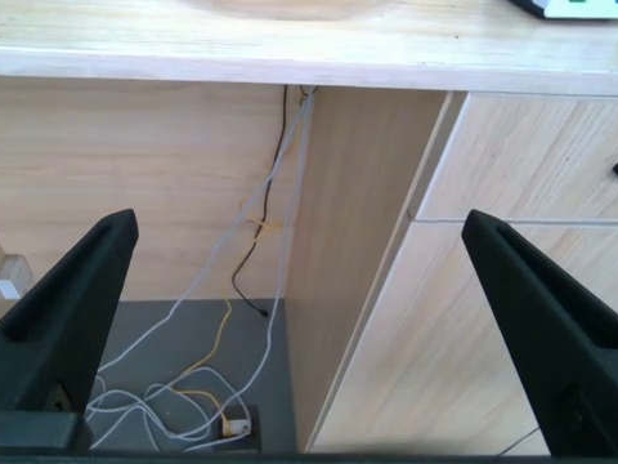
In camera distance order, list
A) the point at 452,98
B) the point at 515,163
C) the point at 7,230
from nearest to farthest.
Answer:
the point at 452,98 → the point at 515,163 → the point at 7,230

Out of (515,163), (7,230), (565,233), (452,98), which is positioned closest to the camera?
(452,98)

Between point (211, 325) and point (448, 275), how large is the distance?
2.645ft

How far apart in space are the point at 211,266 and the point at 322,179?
48.7 cm

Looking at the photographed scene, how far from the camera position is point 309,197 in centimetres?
84.1

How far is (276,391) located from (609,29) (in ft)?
3.108

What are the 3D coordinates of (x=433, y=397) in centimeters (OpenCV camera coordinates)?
(19.6, 26.6, 69.8)

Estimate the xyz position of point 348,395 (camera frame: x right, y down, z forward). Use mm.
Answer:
(58, 253, 662)

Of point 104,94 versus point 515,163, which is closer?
point 515,163

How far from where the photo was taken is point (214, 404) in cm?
101.4

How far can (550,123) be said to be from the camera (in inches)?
14.32

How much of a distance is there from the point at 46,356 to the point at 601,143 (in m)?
0.446

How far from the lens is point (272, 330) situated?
115.2 cm

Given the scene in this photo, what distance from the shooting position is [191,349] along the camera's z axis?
1.085 meters

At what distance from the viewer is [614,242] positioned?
517 millimetres

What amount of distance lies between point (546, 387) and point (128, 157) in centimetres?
87.0

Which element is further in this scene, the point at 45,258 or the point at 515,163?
the point at 45,258

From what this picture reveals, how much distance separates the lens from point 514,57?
0.332m

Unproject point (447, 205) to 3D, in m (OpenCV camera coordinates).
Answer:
(0.131, -0.025, 0.424)

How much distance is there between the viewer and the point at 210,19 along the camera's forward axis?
0.336 metres

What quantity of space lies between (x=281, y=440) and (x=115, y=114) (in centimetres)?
80.4

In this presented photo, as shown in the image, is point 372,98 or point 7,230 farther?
point 7,230

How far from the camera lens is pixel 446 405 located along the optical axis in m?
0.725
